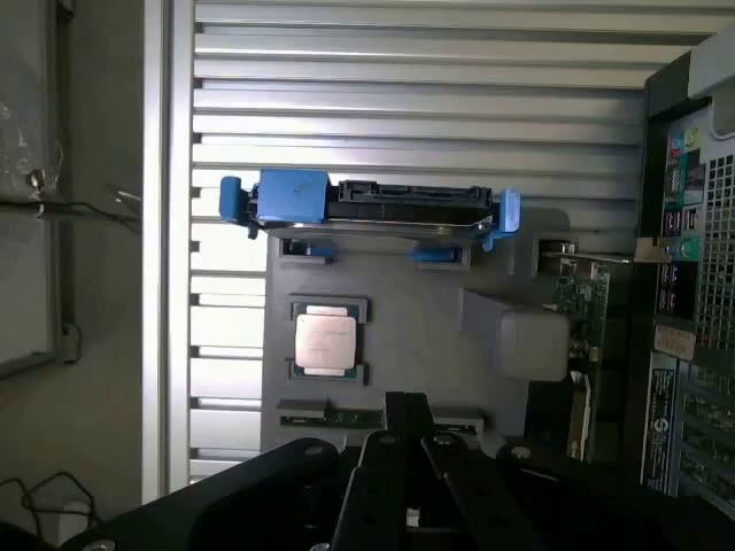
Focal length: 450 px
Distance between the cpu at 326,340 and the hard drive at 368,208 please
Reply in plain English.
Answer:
As the crow flies, the cpu at 326,340 to the hard drive at 368,208 is 158 mm.
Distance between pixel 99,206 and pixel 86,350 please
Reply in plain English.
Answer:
As the crow flies, pixel 99,206 to pixel 86,350 is 379 mm.
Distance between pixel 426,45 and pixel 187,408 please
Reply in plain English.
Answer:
As the crow flies, pixel 426,45 to pixel 187,408 is 322 mm.
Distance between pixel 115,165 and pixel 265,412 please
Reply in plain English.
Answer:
As the crow flies, pixel 115,165 to pixel 265,412 is 1043 mm.
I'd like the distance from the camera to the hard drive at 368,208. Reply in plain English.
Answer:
The image puts the hard drive at 368,208 at a depth of 178 mm.
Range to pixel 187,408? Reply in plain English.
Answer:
Relative to the camera, pixel 187,408 sits at a depth of 341 mm.
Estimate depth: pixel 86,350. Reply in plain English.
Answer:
The distance from the camera to pixel 86,350 is 1173 mm.
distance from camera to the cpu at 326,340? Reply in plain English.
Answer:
The cpu at 326,340 is at a depth of 316 mm.
